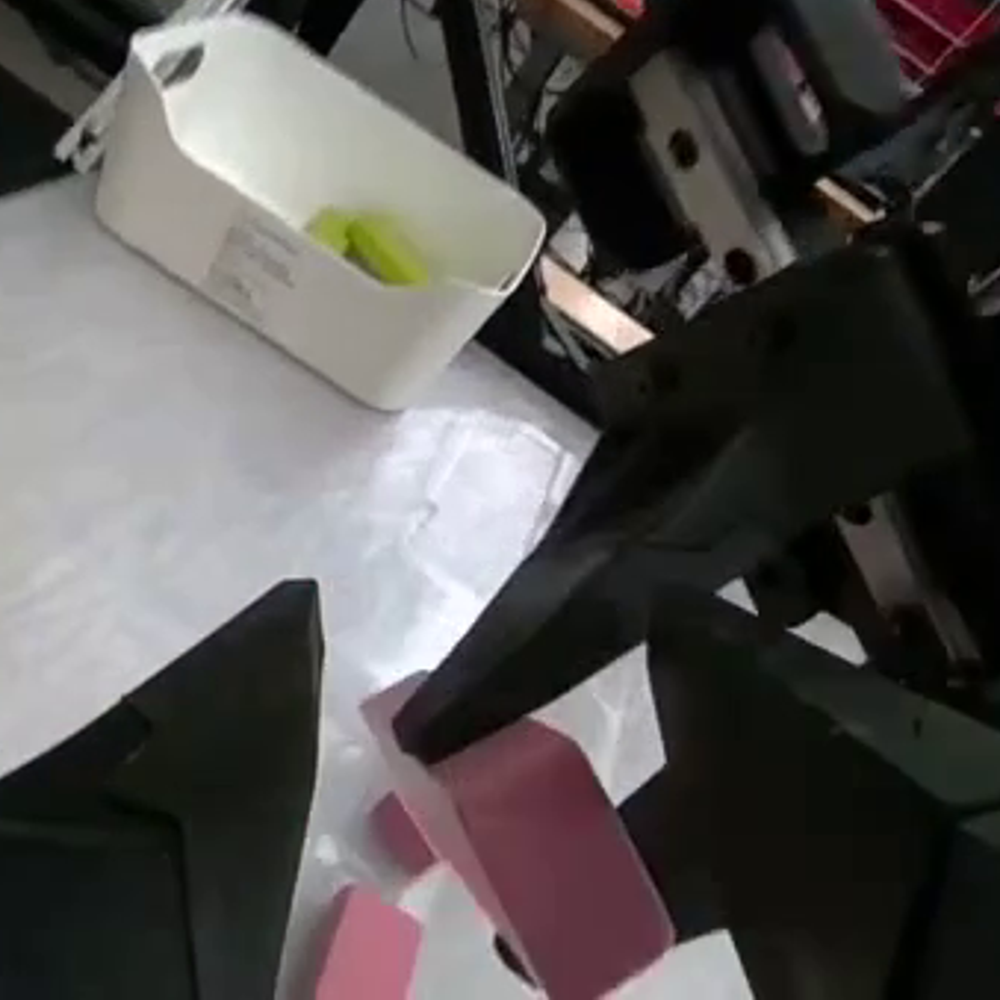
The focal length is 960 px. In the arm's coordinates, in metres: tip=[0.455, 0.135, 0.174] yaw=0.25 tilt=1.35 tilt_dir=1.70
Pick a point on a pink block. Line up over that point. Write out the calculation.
Pink block: pixel (550, 830)
Where the gripper would land: (424, 693)
Gap right in the image ~ 0.015 m
Gap up in the image ~ -0.015 m
Image right, in the arm's axes = (cos(yaw), sin(yaw)) = (cos(0.25), sin(0.25)) = (0.969, 0.247)
Image up, in the arm's axes = (-sin(yaw), cos(yaw)) = (-0.247, 0.969)
Move = gap right * image right + gap up * image up = 0.015 * (0.969, 0.247) + (-0.015) * (-0.247, 0.969) = (0.018, -0.011) m
Target = tip + move = (0.455, 0.135) + (0.018, -0.011) = (0.473, 0.124) m
Length of the move = sqrt(0.018**2 + (-0.011)**2) = 0.021 m
Lined up to begin with (within 0.02 m)? 0.021 >= 0.02, so no
